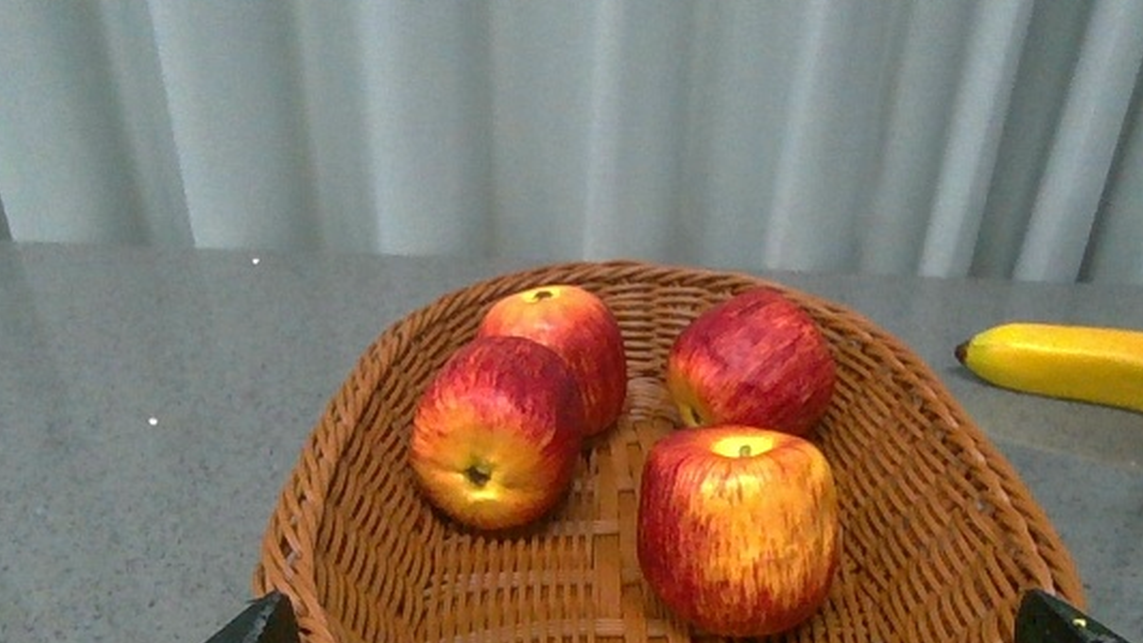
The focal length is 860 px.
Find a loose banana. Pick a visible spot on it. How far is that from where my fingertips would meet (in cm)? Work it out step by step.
Where the fingertips would meet: pixel (640, 606), depth ~ 10.2 cm
Loose banana: pixel (1116, 371), depth ~ 45.8 cm
Ahead = object depth - fingertip depth = 45.8 - 10.2 = 35.6 cm
Right of the fingertips ~ 28.9 cm
Down from the fingertips ~ -5.1 cm
Straight-line distance = sqrt(ahead**2 + right**2 + down**2) = sqrt(35.6**2 + 28.9**2 + (-5.1)**2) = 46.1 cm
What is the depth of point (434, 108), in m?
0.626
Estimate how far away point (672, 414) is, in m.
0.426
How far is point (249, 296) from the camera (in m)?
0.588
